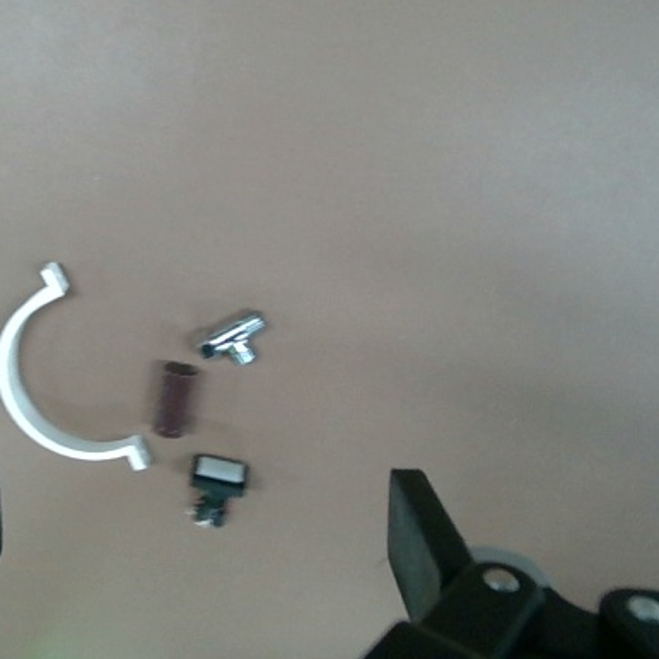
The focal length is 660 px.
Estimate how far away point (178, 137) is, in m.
0.558
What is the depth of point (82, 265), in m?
0.581
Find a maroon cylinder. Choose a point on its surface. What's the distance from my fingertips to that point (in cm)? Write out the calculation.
Where the fingertips would meet: at (194, 506), depth ~ 16.4 cm
Maroon cylinder: at (180, 376), depth ~ 56.6 cm
Forward = object depth - fingertip depth = 56.6 - 16.4 = 40.2 cm
Right of the fingertips ~ -3.7 cm
Down from the fingertips ~ 4.0 cm
Total distance = sqrt(forward**2 + right**2 + down**2) = sqrt(40.2**2 + (-3.7)**2 + 4.0**2) = 40.6 cm
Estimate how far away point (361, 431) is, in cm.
59.8
